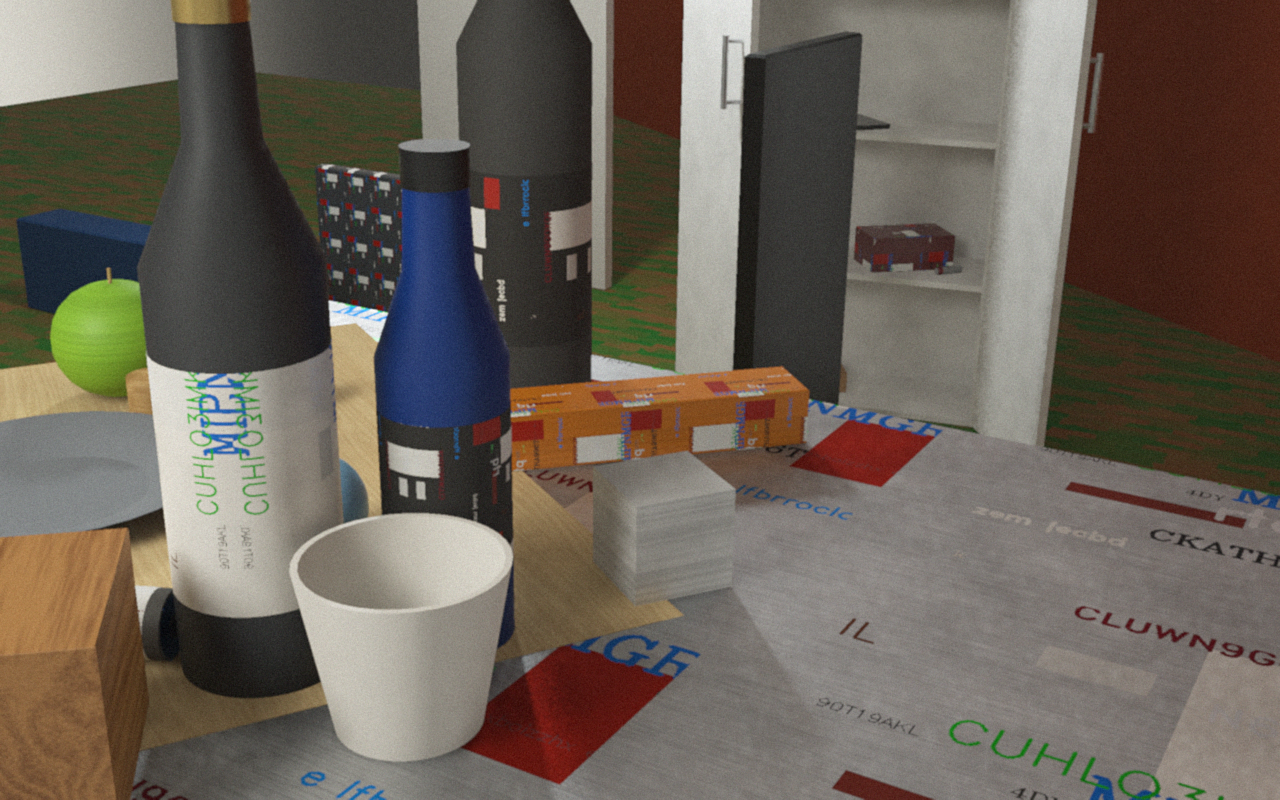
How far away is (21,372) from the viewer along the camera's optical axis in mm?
1025

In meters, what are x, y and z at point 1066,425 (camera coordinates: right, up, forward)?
(0.778, -0.047, 2.655)

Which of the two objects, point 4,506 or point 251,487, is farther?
point 4,506

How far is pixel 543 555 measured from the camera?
2.519 feet

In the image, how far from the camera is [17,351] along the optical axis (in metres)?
2.96

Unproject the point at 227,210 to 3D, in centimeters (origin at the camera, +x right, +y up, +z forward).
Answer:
(-16.2, 7.4, 57.2)

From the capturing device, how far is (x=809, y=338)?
2208 mm

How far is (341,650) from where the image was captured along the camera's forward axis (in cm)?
56.8

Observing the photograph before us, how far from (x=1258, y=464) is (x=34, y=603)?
233.9cm

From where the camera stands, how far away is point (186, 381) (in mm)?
585

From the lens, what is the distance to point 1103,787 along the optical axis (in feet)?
1.91

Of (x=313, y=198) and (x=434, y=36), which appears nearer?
(x=434, y=36)

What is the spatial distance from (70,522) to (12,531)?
0.03m

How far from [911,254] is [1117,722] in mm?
2066

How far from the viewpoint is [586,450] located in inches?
34.60

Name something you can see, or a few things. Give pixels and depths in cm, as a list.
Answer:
- cup (404, 655): 56.4 cm
- box (656, 417): 88.4 cm

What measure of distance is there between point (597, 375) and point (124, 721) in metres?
0.52

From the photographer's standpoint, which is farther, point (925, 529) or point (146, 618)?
point (925, 529)
